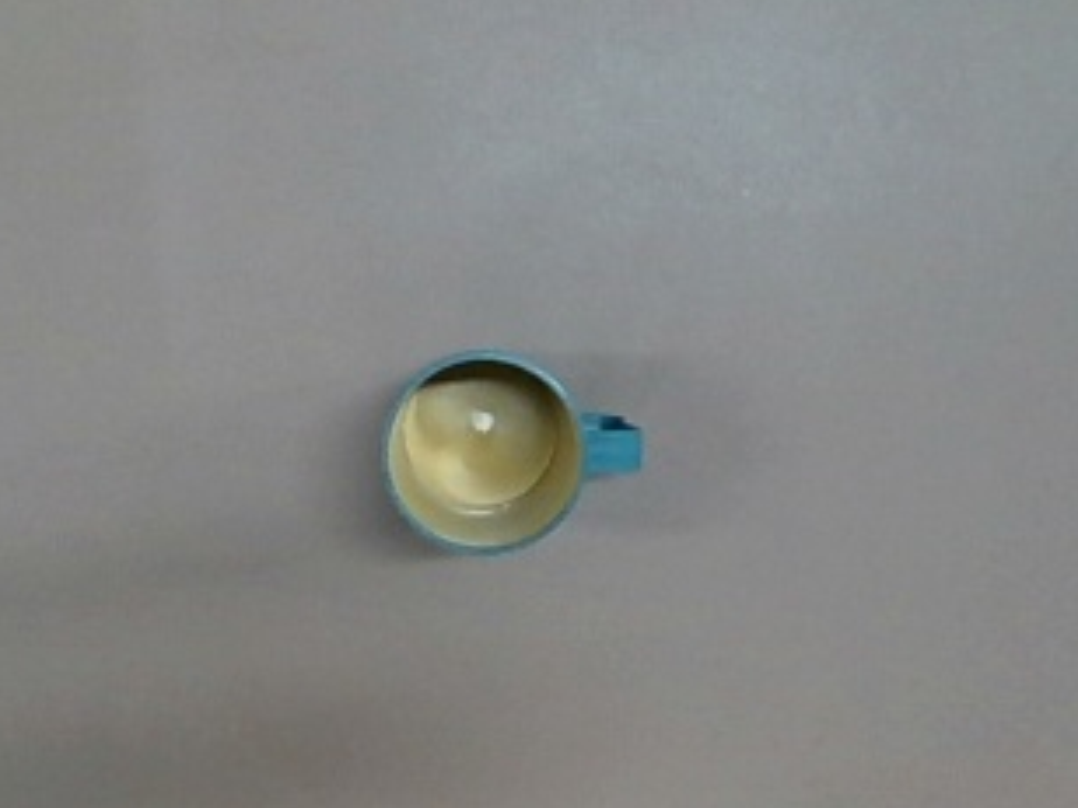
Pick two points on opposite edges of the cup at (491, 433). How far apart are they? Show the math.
True span ≈ 9.2 cm
Opposite edges: (440, 362), (556, 523)
Span in the image = √((556 - 440)² + (523 - 362)²) = 198 px
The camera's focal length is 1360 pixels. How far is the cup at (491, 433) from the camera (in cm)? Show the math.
Distance from the camera = focal length × true span / span in the image = 1360 × 9.2 / 198 = 63.2 cm
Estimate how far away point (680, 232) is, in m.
0.620
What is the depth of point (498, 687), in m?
0.660
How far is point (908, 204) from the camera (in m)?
0.616
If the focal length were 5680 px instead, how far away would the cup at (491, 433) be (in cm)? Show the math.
Distance from the camera = focal length × true span / span in the image = 5680 × 9.2 / 198 = 263.9 cm
